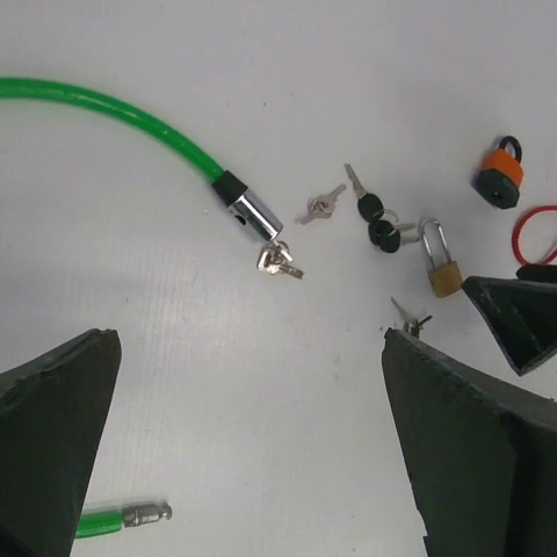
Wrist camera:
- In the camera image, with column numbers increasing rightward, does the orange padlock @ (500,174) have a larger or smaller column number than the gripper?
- Larger
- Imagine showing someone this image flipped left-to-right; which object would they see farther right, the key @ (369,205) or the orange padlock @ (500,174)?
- The key
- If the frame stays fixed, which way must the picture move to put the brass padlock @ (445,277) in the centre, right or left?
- Left
